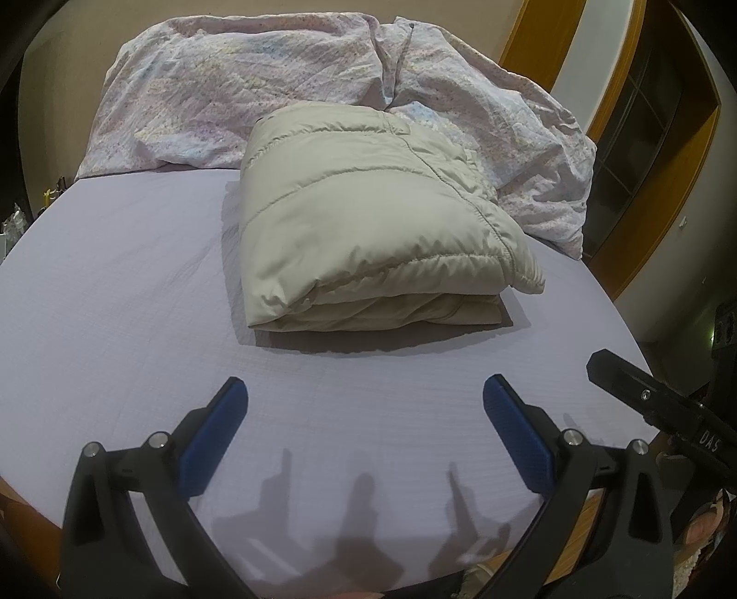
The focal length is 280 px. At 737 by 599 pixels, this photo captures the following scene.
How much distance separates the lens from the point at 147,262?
221 millimetres

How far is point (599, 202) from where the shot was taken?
1093 millimetres

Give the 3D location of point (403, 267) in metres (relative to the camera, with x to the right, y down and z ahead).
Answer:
(0.024, -0.022, 0.184)

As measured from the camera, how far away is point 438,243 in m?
0.187

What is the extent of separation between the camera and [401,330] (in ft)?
0.855

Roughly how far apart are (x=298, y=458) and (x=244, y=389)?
8.3cm

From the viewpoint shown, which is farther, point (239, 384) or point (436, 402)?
point (436, 402)

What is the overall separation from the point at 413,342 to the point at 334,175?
161 millimetres

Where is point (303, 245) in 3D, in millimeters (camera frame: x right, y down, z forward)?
(-43, -38, 186)

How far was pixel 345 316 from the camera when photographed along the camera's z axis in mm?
215

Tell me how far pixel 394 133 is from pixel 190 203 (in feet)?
0.888

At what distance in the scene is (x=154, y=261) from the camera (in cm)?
22.5

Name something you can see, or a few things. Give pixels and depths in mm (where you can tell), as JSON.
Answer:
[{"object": "crumpled pink floral duvet", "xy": [258, 82], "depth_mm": 328}, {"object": "lilac bed sheet", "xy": [115, 294]}, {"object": "beige quilted puffer jacket", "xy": [364, 221], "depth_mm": 184}]

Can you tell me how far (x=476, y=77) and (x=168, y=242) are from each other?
599 millimetres

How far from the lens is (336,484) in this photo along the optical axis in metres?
0.153

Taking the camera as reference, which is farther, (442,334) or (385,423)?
(442,334)

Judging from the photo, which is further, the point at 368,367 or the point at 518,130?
the point at 518,130

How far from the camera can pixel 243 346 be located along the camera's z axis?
0.661 feet
